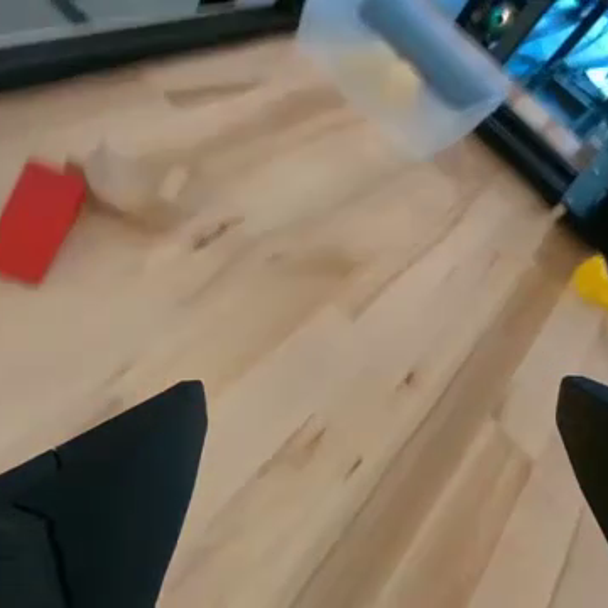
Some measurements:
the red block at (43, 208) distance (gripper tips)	25 centimetres
